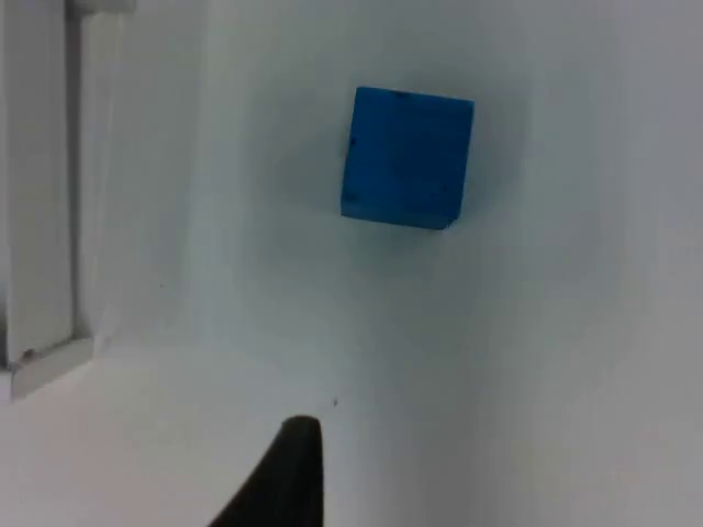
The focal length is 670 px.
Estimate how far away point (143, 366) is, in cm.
32.0
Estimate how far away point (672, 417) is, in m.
0.317
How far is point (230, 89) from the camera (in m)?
0.329
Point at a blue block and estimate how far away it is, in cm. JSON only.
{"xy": [406, 157], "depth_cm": 27.4}
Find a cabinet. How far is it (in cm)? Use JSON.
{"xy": [38, 220], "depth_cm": 28.3}
